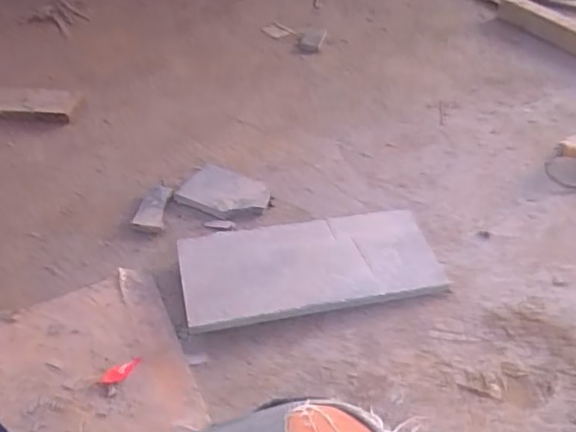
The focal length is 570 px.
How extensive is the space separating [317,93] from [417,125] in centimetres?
27.7

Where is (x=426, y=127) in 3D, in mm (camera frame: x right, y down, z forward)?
(320, -206, 1335)

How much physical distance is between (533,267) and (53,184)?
3.208 ft

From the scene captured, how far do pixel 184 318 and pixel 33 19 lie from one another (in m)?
1.32

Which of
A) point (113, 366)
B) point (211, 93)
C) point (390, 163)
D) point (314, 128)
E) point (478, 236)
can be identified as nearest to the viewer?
point (113, 366)

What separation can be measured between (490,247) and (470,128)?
0.38 m

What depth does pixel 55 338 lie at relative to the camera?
92.7 centimetres

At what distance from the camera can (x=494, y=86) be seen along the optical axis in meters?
1.45

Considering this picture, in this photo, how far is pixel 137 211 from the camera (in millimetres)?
1141

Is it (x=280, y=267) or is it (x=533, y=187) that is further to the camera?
(x=533, y=187)

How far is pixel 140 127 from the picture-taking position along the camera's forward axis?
4.435 feet

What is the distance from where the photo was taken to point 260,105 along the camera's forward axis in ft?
4.90

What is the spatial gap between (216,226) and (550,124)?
2.745 ft

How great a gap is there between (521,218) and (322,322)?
0.48m

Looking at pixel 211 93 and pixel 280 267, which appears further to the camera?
pixel 211 93

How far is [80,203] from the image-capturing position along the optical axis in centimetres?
116.9

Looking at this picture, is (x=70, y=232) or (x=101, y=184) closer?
(x=70, y=232)

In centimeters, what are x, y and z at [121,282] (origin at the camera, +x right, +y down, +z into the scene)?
(-29.6, 11.7, 100.8)

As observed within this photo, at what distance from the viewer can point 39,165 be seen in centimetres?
125.7

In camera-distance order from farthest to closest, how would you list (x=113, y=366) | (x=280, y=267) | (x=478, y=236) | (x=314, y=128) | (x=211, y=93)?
(x=211, y=93) > (x=314, y=128) > (x=478, y=236) > (x=280, y=267) > (x=113, y=366)

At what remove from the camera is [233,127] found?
137.9 cm

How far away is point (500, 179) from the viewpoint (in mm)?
1229

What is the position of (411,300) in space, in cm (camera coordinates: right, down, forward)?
(21.0, 14.5, 98.1)
